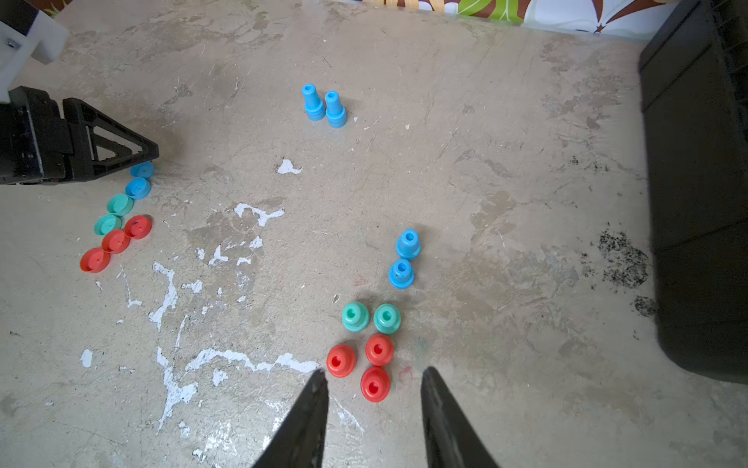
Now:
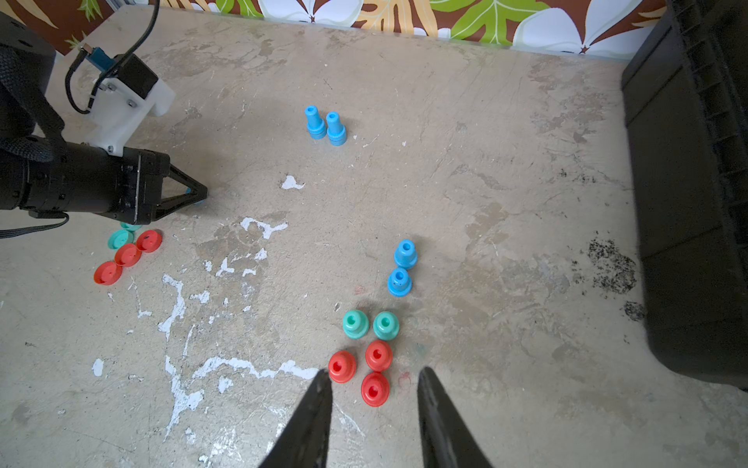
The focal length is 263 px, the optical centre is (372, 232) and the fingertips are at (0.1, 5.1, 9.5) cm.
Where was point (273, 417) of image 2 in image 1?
[270, 411]
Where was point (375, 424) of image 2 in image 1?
[375, 419]
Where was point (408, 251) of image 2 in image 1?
[411, 241]
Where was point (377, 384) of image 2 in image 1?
[378, 380]
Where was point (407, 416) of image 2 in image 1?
[408, 411]
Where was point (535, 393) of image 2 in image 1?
[540, 389]
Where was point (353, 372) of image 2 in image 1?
[352, 366]
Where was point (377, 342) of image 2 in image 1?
[377, 336]
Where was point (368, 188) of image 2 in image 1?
[369, 174]
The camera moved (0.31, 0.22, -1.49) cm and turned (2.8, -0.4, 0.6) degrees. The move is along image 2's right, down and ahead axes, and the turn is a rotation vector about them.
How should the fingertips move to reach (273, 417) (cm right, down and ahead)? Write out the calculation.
In image 1: (270, 411)
Lens distortion: small
Without the rotation = (270, 411) rotated by (-2.8, 0.4, -0.6) degrees = (271, 431)
Disparity in y = 431 - 417 = 14 px
Pixels from centre = 431 - 232 = 199 px
Depth = (focal length * move down - pixels from centre * move ahead) / disparity = (263 * 0.22 - 199 * (-1.49)) / 14 = (57.86 - (-296.51)) / 14 = 354.37 / 14 = 25.3 cm
Right of the camera ≈ -9.5 cm
Down from the camera ≈ 16.6 cm
From the fingertips = (right, down, depth) - fingertips = (-9.5, 16.6, 25.3) - (0.1, 5.1, 9.5) = (-9.6, 11.5, 15.8) cm
If I closed now, would that point be between the fingertips? no
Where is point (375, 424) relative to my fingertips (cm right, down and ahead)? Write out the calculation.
In image 1: (375, 419)
Lens distortion: small
Without the rotation = (375, 419) rotated by (-2.8, 0.4, -0.6) degrees = (379, 439)
Disparity in y = 439 - 424 = 15 px
Pixels from centre = 439 - 232 = 207 px
Depth = (focal length * move down - pixels from centre * move ahead) / disparity = (263 * 0.22 - 207 * (-1.49)) / 15 = (57.86 - (-308.43)) / 15 = 366.29 / 15 = 24.4 cm
Right of the camera ≈ 0.3 cm
Down from the camera ≈ 16.6 cm
From the fingertips = (right, down, depth) - fingertips = (0.3, 16.6, 24.4) - (0.1, 5.1, 9.5) = (0.2, 11.5, 14.9) cm
If I closed now, would that point be between the fingertips? no
